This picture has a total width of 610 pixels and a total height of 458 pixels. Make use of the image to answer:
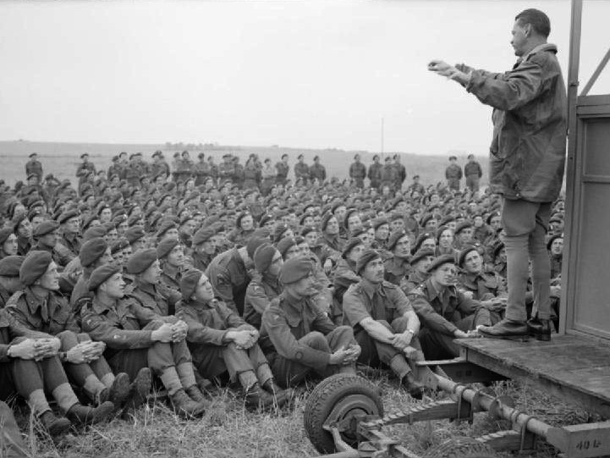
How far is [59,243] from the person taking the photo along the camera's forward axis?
9738 mm

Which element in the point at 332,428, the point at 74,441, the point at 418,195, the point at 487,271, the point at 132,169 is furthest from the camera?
the point at 132,169

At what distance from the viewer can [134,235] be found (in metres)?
8.79

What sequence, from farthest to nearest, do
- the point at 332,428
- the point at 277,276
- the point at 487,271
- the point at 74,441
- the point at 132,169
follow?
the point at 132,169 > the point at 487,271 > the point at 277,276 > the point at 74,441 > the point at 332,428

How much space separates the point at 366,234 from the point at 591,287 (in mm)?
5591

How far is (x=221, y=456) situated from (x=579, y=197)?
9.78 feet

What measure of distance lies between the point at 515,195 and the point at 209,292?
10.1 ft

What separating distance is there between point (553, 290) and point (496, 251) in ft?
12.2

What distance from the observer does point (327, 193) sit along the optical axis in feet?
70.5

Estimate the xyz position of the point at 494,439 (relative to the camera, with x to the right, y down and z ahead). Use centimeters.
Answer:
(100, 111, 344)

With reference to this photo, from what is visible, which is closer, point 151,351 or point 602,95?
point 602,95

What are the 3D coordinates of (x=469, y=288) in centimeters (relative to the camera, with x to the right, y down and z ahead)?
(196, 71, 780)

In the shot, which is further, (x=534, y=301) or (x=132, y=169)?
(x=132, y=169)

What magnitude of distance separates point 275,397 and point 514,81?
3.13m

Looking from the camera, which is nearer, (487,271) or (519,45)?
(519,45)

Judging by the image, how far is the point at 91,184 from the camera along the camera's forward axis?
21.6 m

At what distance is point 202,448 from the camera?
15.5 ft

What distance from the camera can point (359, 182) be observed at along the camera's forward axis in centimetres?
3027

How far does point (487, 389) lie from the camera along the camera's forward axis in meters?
5.59

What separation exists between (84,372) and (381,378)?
2701 mm

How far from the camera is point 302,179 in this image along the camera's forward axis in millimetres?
29125

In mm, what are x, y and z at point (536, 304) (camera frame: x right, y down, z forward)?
(1492, 485, 4204)

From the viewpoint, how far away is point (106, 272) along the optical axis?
563 centimetres
